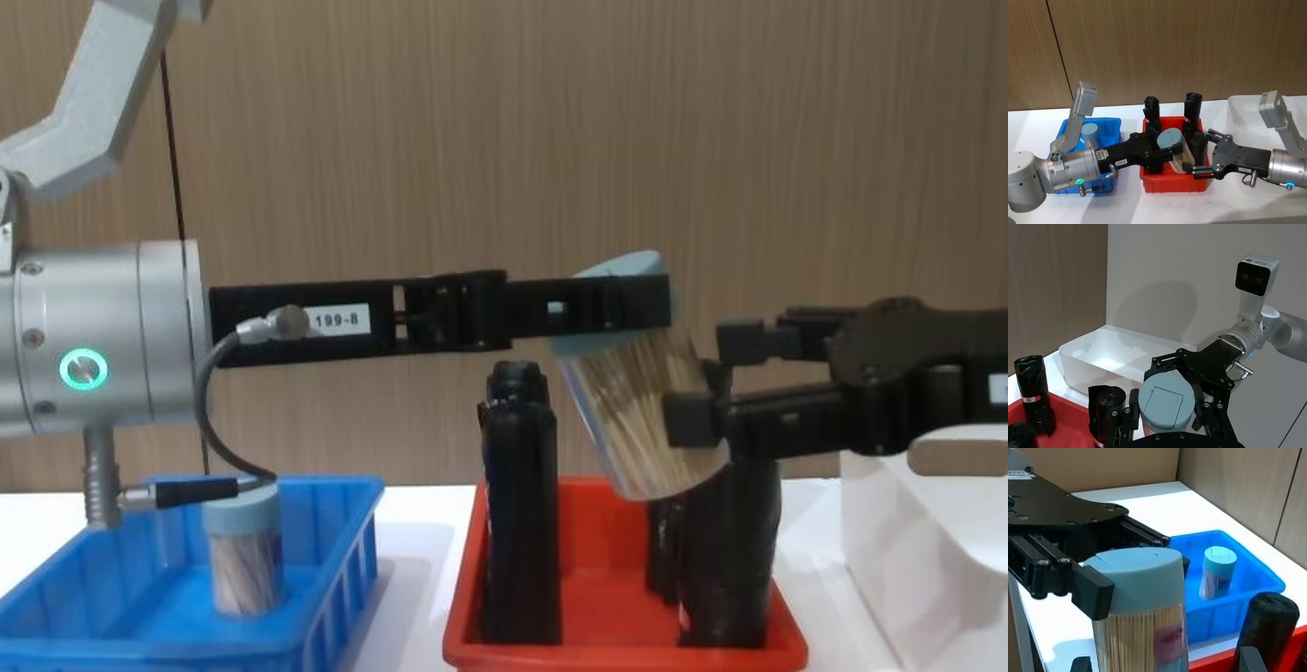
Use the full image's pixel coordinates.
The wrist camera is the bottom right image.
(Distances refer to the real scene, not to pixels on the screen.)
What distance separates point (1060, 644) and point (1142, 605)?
0.350m

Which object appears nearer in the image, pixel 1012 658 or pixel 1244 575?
pixel 1244 575

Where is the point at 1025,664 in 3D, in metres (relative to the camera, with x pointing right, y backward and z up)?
(-0.376, -1.036, -0.300)

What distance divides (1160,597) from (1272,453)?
0.624 metres

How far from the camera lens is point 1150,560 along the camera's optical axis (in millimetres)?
171

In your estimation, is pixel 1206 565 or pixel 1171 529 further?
pixel 1171 529

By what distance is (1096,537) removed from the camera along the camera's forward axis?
0.216 m

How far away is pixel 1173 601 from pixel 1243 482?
2.208ft

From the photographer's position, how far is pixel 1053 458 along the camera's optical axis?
81.1cm

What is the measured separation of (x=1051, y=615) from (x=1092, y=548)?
0.333m

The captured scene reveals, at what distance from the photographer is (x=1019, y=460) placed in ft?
0.860

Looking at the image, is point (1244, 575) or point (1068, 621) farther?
point (1244, 575)

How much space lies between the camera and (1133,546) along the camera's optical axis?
0.738ft

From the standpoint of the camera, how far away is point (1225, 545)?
0.613m

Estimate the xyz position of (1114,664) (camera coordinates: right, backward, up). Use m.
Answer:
(-0.021, -0.175, -0.050)

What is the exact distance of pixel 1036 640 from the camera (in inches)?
18.87

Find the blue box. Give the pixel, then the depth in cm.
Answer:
(1254, 574), 56.0 cm

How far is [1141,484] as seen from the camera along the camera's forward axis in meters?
0.963
